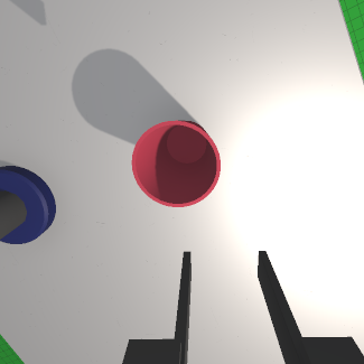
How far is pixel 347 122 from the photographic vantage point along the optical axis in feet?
0.987

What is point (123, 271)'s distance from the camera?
383 mm

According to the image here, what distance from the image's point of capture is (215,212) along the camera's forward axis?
1.135 feet

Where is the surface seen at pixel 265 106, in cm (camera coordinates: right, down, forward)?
(8.8, -7.7, 30.5)

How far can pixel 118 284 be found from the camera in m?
0.389

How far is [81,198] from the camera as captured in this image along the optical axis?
358 mm

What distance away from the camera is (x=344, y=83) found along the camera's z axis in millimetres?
290

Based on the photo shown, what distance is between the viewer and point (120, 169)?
342mm

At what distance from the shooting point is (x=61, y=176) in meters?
0.352

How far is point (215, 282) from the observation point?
1.229 feet
